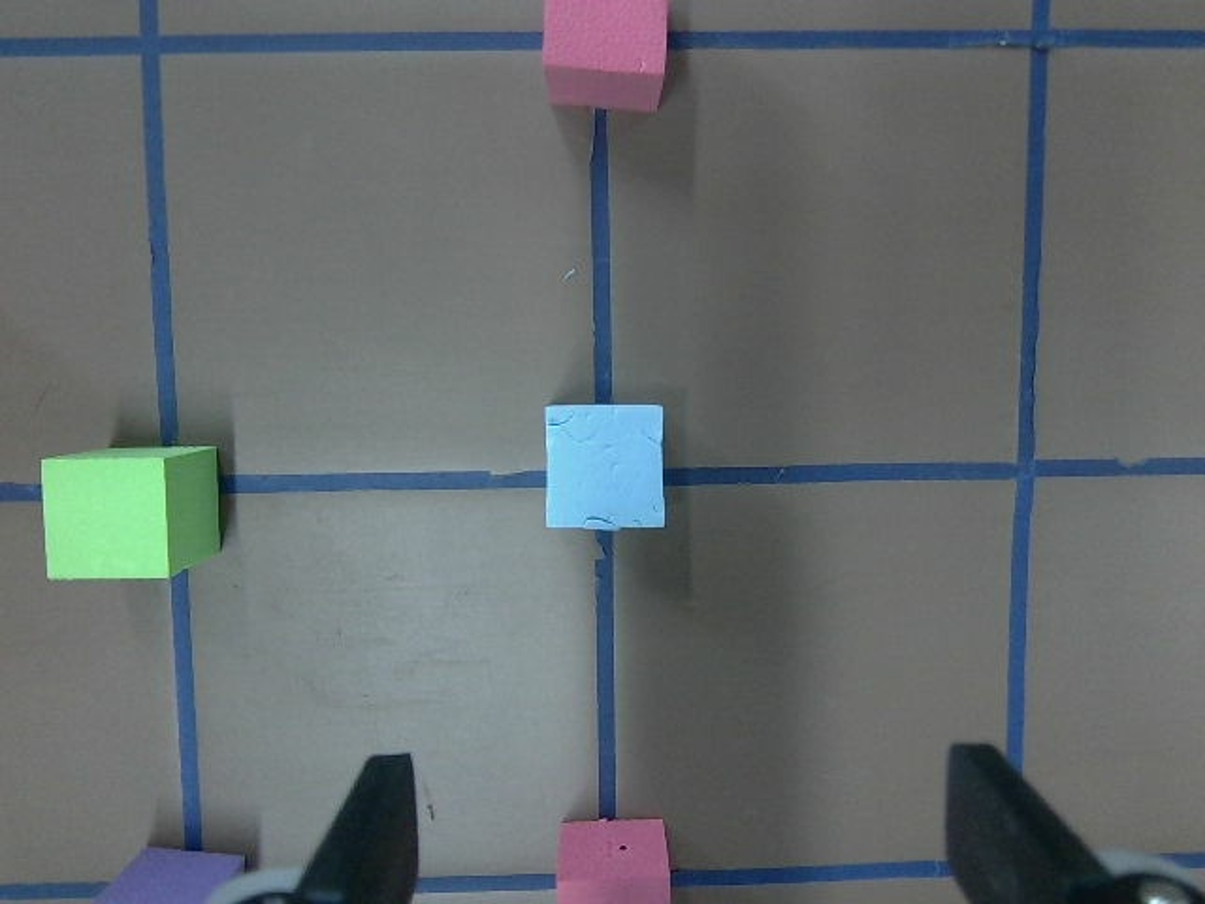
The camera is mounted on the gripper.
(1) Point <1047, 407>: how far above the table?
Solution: 0.0cm.
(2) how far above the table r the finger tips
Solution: 32.8cm.
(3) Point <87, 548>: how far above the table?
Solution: 6.2cm.
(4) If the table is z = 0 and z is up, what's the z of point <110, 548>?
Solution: 6.2cm.
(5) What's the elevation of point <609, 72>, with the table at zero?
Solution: 5.2cm.
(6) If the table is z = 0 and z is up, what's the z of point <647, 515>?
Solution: 6.0cm.
